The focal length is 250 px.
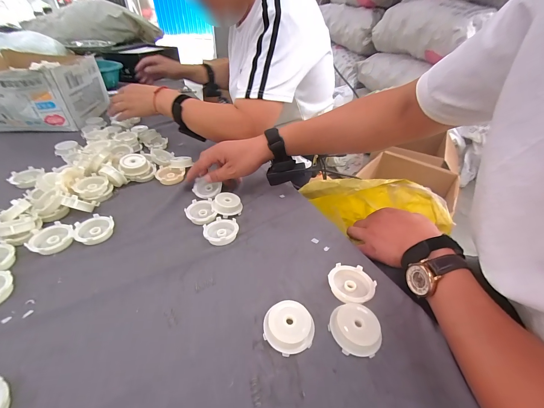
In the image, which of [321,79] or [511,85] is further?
[321,79]

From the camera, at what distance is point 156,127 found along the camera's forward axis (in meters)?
0.716

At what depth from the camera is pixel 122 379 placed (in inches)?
9.68

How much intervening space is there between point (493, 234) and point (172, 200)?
18.60 inches

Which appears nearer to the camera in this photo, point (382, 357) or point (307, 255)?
point (382, 357)

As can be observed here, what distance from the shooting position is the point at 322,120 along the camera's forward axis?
413mm

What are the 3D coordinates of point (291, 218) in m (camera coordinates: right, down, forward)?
(0.035, 0.026, 0.439)

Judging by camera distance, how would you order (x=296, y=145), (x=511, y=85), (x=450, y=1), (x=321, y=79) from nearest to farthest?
(x=511, y=85) → (x=296, y=145) → (x=321, y=79) → (x=450, y=1)

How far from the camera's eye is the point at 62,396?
0.763 feet

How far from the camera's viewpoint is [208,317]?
0.299 m

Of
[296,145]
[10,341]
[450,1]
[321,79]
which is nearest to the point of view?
[10,341]

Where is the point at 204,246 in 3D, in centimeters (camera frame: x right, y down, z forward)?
(-10.3, 6.5, 37.6)

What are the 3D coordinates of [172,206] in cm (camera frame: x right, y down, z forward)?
(-18.3, 0.4, 45.2)

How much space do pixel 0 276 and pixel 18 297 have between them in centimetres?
4.3

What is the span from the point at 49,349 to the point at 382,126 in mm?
524

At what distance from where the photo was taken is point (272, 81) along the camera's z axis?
1.594 ft

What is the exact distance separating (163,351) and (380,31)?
2.770 m

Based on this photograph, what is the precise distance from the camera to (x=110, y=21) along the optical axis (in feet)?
5.631

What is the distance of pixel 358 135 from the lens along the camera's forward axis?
41.8 cm

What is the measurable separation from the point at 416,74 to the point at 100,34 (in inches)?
93.22

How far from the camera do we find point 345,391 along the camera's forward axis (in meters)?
0.246

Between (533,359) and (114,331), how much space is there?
41.3 cm

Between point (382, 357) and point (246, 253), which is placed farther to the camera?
point (246, 253)
